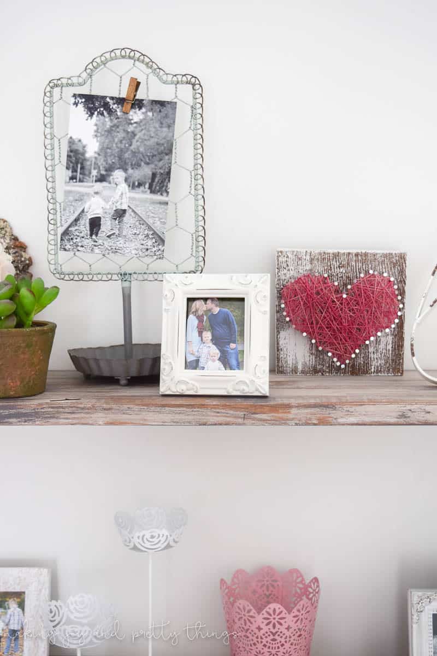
- Roughly how far is the family portrait photo located at (117,176) from the red string art heart located at (341,311) in the actual scene?
a) 1.816m
b) 0.250m
c) 0.484m
d) 0.938m
- b)
- What distance separates the red string art heart from the camera?
a) 0.378m
b) 0.762m
- b)
- Now find how far the weathered barnwood plank located at (345,275) is from the wire chicken wire photo frame located at (144,207).
a) 0.205m
b) 0.426m
- a)
